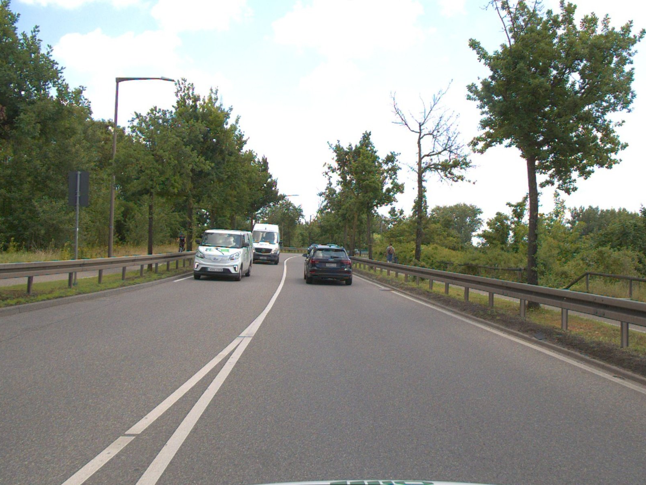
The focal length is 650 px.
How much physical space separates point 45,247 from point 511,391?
2779cm

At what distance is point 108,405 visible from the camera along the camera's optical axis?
6115mm

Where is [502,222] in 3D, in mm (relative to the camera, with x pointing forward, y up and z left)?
(32416, 928, -9012)

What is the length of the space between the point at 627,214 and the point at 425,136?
855 centimetres

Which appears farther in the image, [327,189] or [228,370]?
[327,189]

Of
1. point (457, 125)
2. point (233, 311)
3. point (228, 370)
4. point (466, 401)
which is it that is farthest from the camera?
point (457, 125)

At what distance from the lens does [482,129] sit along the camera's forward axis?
1494cm

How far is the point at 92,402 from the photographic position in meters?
6.25

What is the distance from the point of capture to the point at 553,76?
14471 millimetres

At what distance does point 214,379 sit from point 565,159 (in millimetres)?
11009

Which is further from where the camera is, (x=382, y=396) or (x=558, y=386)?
(x=558, y=386)

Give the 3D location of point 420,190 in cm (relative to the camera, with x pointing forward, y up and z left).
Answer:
(2703, 208, -409)

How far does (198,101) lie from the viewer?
39445 millimetres

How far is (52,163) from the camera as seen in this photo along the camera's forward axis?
101 ft

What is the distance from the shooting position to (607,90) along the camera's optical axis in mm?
12907

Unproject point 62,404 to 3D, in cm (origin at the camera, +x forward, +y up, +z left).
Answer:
(620, -144, 243)

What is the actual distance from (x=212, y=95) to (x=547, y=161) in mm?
26121

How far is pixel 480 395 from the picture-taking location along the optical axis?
6.71m

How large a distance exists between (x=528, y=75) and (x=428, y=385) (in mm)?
8693

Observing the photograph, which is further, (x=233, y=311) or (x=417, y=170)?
(x=417, y=170)

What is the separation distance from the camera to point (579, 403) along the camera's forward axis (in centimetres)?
633

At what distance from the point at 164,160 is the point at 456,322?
1672 cm

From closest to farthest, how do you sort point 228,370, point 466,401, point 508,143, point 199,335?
1. point 466,401
2. point 228,370
3. point 199,335
4. point 508,143
